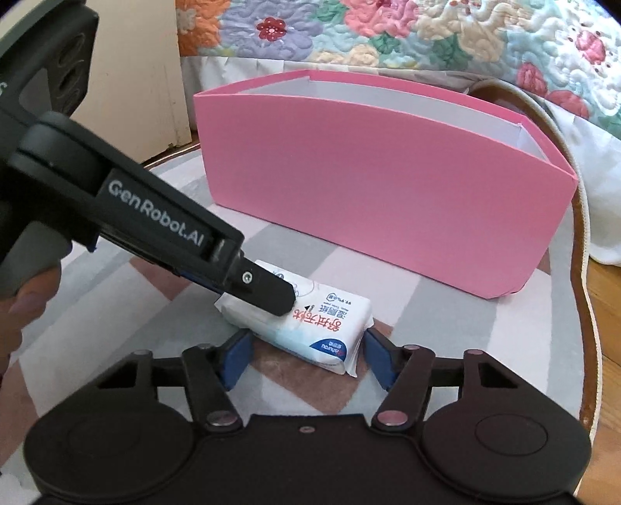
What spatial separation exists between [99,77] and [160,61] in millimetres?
101

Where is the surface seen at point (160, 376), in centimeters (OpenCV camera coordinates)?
(-5.0, 3.7, 8.4)

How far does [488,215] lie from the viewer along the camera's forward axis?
14.3 centimetres

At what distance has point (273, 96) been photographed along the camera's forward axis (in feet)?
0.535

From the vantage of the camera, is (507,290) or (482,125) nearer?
(507,290)

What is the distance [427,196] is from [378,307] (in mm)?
76

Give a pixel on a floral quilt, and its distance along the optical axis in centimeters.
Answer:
(388, 35), 30.4 centimeters

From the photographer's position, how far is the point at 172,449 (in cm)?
4.4

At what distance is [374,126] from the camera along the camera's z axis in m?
0.147

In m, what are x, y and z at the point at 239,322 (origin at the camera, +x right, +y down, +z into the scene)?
(-0.039, 0.031, 0.158)

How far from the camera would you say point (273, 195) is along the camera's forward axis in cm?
22.2

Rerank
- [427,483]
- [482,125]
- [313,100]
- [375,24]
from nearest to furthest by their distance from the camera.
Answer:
[427,483] → [313,100] → [482,125] → [375,24]

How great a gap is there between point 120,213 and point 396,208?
155mm

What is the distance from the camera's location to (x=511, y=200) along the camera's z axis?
129mm

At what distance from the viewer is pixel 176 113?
37.7 cm

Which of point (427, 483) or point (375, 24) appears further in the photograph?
point (375, 24)

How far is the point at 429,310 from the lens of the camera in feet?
0.588

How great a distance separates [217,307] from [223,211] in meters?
0.124
